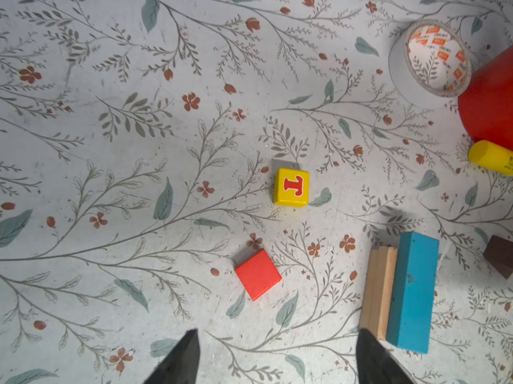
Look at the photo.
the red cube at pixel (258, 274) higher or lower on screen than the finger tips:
higher
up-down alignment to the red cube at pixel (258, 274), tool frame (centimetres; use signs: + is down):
5.4
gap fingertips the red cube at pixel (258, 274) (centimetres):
11.4
